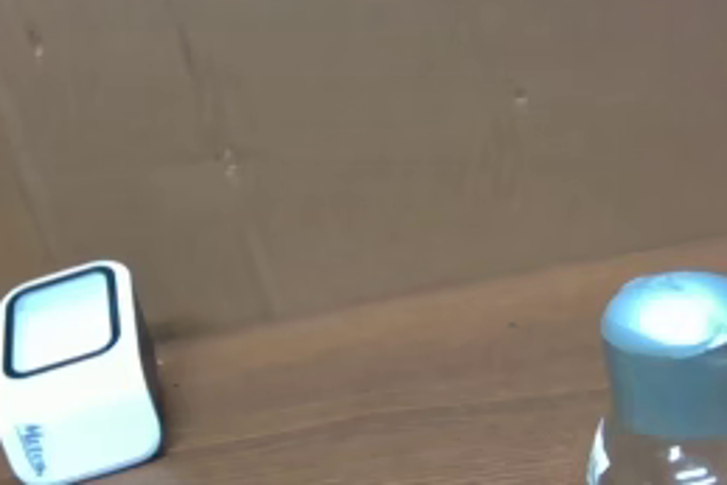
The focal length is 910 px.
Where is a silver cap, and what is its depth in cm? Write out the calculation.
Pixel: (683, 332)
Opposite edges: (679, 272), (687, 437)
Size in the image = √((687 − 679)² + (437 − 272)²) = 165 px
Physical size ≈ 3.4 cm
Distance = focal length × physical size / size in the image = 910 × 3.4 / 165 = 18.8 cm
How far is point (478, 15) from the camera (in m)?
0.537
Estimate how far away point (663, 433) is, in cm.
18.5
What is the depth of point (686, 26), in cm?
51.9
